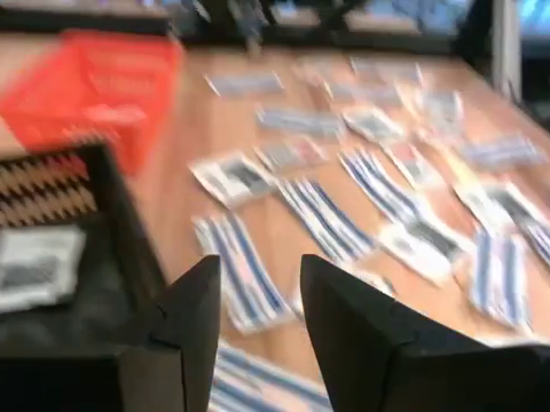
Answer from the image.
Does the long strip @ (497,280) fall inside the right half of the frame? Return JSON. -> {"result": "yes"}
In the camera image, which way does the gripper travel when it goes straight from the long strip @ (497,280) over to the bandage strip @ (258,308): right or left? Return JSON. -> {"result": "left"}
